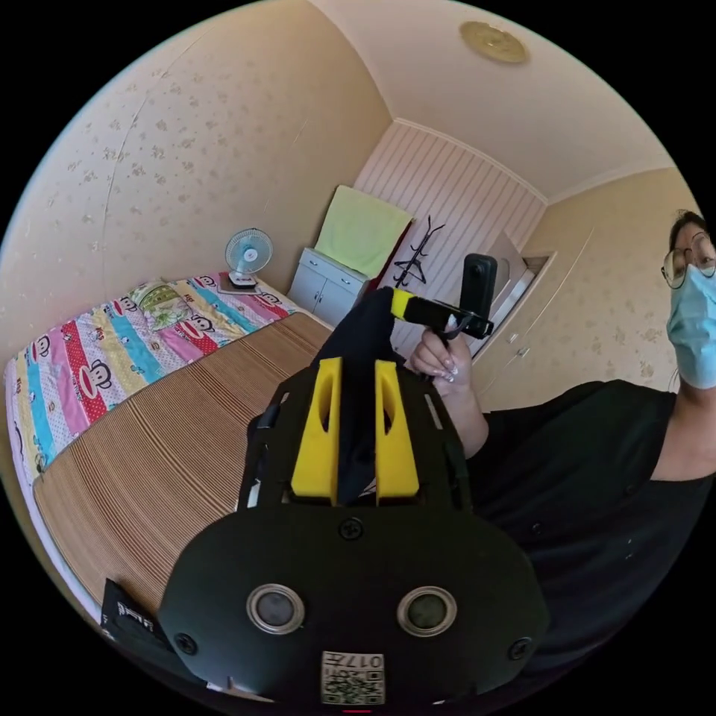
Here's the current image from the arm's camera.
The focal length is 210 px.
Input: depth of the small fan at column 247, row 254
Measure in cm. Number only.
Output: 111.7
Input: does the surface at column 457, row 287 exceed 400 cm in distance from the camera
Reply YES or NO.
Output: NO
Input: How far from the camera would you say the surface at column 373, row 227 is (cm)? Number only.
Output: 195.3
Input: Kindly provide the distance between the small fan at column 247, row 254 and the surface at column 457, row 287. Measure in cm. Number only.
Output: 210.3
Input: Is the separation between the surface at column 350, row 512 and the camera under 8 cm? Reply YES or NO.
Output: YES
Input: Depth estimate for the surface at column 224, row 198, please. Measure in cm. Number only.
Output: 89.4
